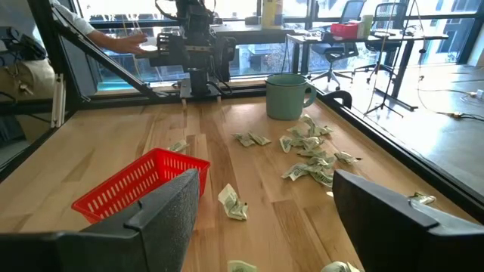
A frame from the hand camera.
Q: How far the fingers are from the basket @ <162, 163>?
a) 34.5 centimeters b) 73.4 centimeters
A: a
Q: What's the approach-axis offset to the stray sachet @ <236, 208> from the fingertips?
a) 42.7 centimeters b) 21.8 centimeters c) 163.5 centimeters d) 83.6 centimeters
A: b
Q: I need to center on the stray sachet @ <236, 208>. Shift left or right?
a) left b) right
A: a
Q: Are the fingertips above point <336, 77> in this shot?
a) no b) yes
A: a
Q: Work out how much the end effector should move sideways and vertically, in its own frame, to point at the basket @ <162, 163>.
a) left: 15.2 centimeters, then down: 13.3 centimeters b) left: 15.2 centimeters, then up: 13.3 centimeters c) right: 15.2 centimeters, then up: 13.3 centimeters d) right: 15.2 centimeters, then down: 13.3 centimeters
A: a
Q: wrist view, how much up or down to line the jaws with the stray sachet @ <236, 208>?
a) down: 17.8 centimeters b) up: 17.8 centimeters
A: a
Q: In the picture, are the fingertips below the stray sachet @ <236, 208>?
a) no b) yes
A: a
